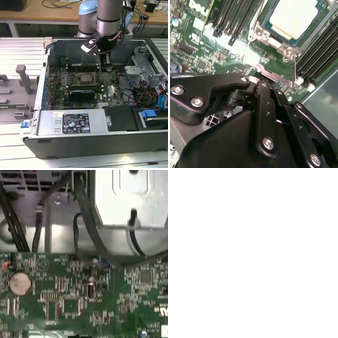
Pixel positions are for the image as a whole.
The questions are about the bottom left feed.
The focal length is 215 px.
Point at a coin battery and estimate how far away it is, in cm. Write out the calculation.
Location: (19, 284)
Edges: (11, 291), (28, 275)
Size in the image = sqrt((28 - 11)^2 + (291 - 275)^2) = 23 px
Real size ≈ 2.2 cm
Depth = focal length * real size / size in the image = 215 * 2.2 / 23 = 20.6 cm
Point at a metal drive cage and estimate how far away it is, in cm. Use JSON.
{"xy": [133, 178], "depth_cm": 13.3}
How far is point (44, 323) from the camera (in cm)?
20.6
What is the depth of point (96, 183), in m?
0.131
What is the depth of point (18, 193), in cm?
22.2
